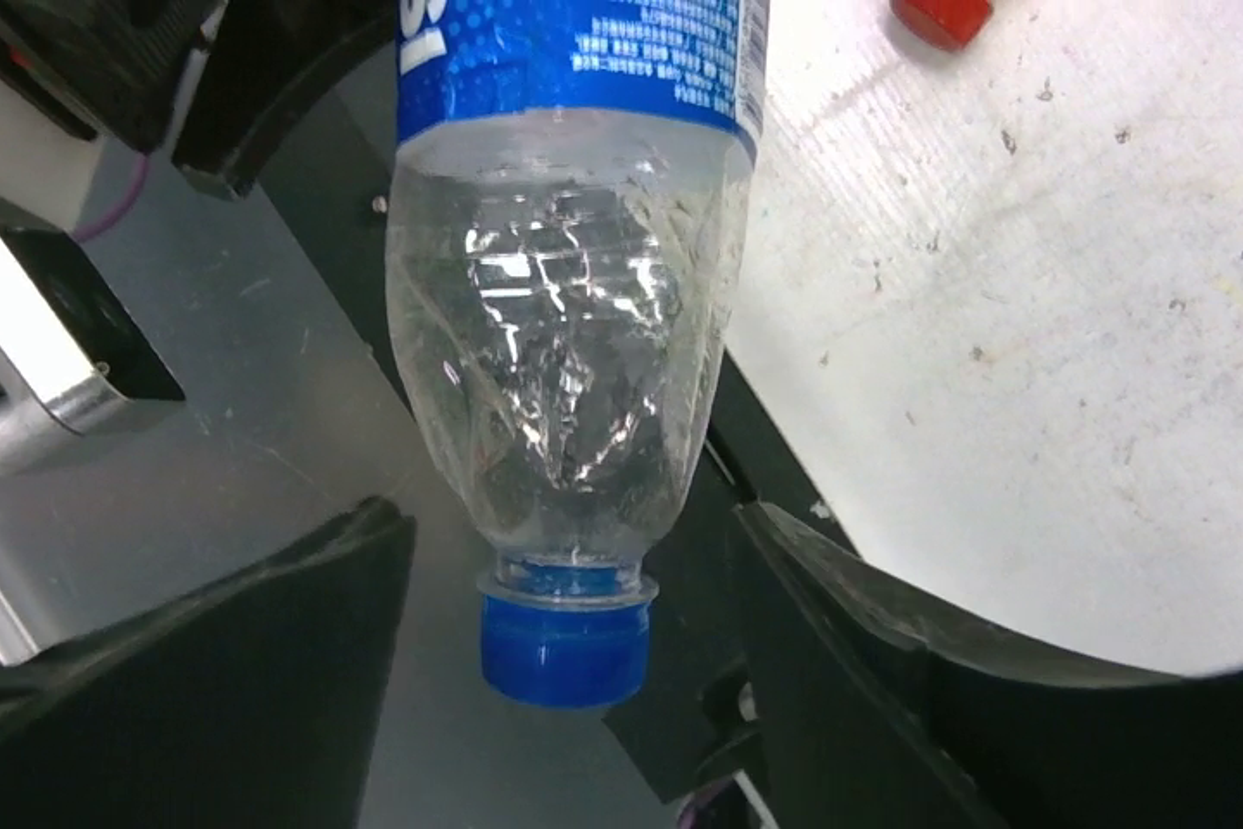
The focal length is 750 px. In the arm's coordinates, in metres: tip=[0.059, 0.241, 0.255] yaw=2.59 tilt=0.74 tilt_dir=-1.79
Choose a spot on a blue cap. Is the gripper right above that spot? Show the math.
Blue cap: pixel (563, 657)
Going straight down, the gripper lands at: (566, 505)
Gap right in the image ≈ 0.010 m
Gap up in the image ≈ -0.014 m
Image right, in the arm's axes = (cos(yaw), sin(yaw)) = (cos(2.59), sin(2.59)) = (-0.852, 0.524)
Image up, in the arm's axes = (-sin(yaw), cos(yaw)) = (-0.524, -0.852)
Move = gap right · image right + gap up · image up = 0.010 · (-0.852, 0.524) + (-0.014) · (-0.524, -0.852) = (-0.001, 0.017) m
Target = tip + move = (0.059, 0.241) + (-0.001, 0.017) = (0.058, 0.258) m
Distance to move = √((-0.001)² + 0.017²) = 0.017 m
Lined up (within 0.02 m)? 0.017 < 0.02, so yes
